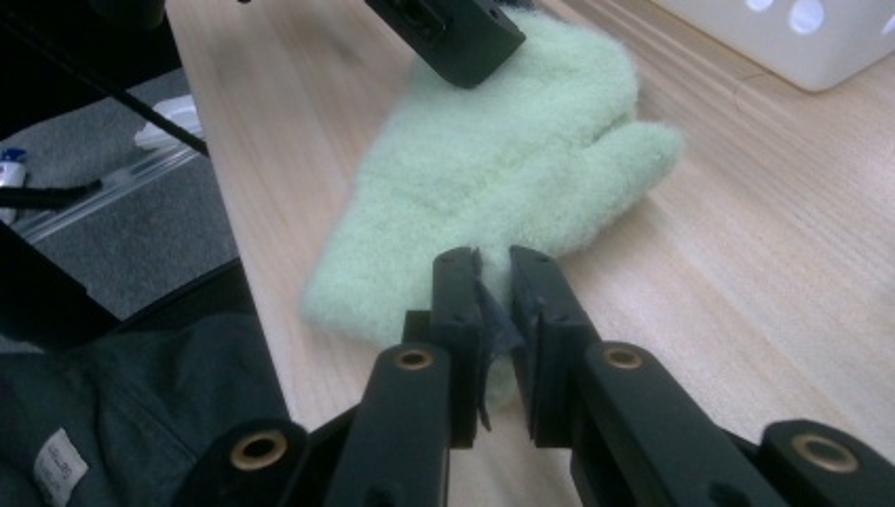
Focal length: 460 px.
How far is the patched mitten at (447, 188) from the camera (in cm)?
11.2
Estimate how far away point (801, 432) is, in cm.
5.6
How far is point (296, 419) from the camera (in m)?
0.117
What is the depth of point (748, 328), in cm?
10.8
